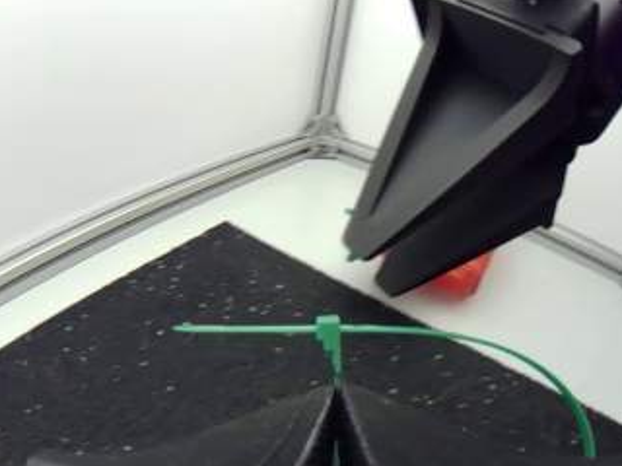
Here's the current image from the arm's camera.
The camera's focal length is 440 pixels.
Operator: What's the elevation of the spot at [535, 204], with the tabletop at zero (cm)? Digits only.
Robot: 26.3
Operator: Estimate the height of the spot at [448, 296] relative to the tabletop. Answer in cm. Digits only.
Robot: 0.0
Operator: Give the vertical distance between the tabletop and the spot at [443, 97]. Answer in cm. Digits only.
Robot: 29.0
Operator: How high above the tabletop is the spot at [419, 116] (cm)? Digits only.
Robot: 28.3
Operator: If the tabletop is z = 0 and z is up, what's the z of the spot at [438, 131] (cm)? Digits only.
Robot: 28.1
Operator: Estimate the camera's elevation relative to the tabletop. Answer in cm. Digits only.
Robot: 31.6
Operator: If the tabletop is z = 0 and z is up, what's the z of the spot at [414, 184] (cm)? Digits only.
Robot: 26.6
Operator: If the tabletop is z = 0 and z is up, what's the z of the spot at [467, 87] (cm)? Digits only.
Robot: 29.5
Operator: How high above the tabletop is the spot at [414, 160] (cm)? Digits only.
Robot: 27.1
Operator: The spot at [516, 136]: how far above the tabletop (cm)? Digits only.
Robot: 28.9
